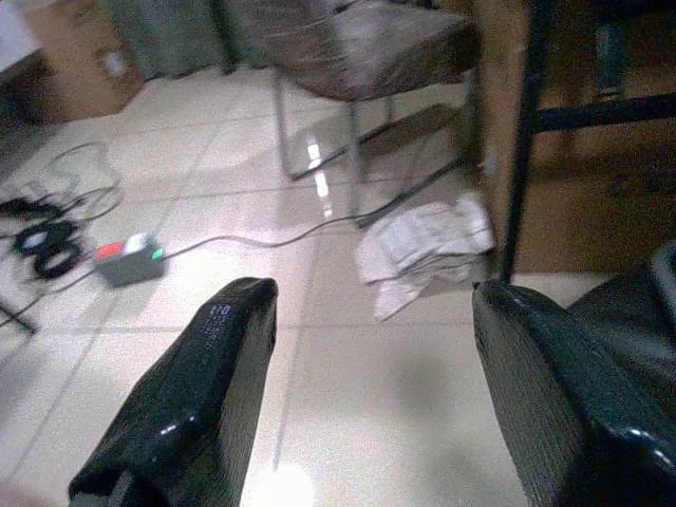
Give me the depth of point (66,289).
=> Approximately 48.6 in
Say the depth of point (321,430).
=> Approximately 33.0 in
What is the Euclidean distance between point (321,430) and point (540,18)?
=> Approximately 29.8 in
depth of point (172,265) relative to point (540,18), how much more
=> Approximately 29.4 in
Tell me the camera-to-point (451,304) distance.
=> Approximately 38.0 in
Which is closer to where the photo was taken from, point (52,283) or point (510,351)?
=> Point (510,351)
